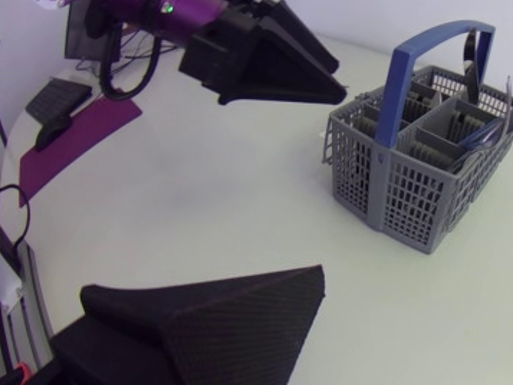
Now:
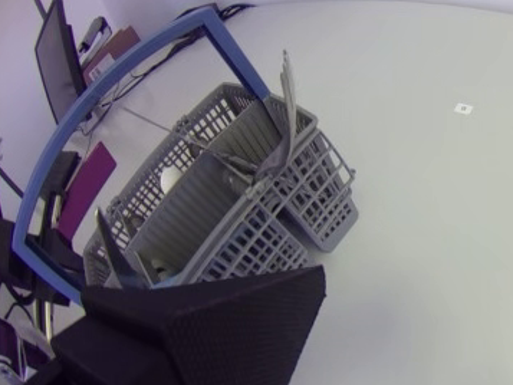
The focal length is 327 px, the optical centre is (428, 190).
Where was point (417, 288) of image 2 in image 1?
[443, 256]
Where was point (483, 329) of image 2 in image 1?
[488, 288]
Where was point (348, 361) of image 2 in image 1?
[391, 297]
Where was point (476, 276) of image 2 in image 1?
[482, 256]
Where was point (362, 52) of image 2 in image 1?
hidden
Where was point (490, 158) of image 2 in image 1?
[491, 191]
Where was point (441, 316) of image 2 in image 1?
[460, 276]
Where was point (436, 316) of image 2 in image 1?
[456, 275]
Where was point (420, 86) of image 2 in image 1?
hidden
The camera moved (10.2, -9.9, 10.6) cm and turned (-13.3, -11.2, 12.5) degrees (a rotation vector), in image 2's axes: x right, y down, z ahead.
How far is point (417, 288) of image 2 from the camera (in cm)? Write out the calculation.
In image 1: (443, 256)
Lens distortion: small
Without the rotation = (443, 256) rotated by (13.3, 11.2, -12.5) degrees = (513, 168)
Disparity in y = 168 - 288 = -120 px
Pixels from centre = 168 - 190 = -22 px
Depth = (focal length * move down - pixels from centre * move ahead) / disparity = (327 * (-9.9) - (-22) * 10.6) / (-120) = (-3237.3 - (-233.2)) / (-120) = -3004.1 / (-120) = 25.0 cm
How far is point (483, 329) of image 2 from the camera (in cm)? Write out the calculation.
In image 1: (488, 288)
Lens distortion: too large to triangulate
Depth by eye ≈ 22.5 cm
